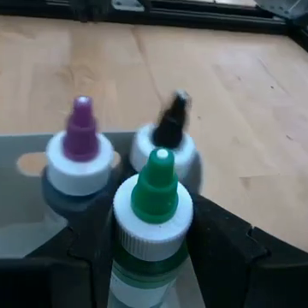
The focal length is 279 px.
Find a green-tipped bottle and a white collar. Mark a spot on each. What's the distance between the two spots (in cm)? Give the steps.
Green-tipped bottle: at (153, 205), depth ≈ 8.1 cm
White collar: at (152, 244), depth ≈ 8.4 cm
Gap in the image plane ≈ 1.2 cm
Depth gap = 8.4 - 8.1 = 0.3 cm
Straight-line distance = √(gap in the image plane² + depth gap²) = √(1.2² + 0.3²) = 1.2 cm
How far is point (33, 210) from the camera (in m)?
0.189
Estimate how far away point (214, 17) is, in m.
0.466
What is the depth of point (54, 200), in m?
0.119
